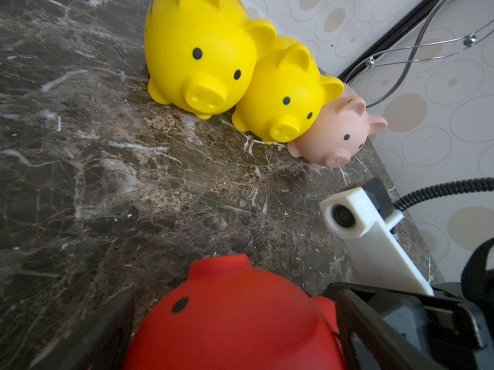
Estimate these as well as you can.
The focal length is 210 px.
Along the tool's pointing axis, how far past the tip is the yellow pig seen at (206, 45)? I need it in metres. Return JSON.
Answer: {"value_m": 0.121}
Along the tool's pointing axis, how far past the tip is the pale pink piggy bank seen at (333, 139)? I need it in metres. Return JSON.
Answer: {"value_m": 0.199}
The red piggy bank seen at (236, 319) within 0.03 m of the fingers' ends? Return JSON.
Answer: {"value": true}
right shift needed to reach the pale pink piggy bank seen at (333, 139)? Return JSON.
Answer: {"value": true}
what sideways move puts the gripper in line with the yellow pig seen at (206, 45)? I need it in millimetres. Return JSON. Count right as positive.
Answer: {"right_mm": -20}
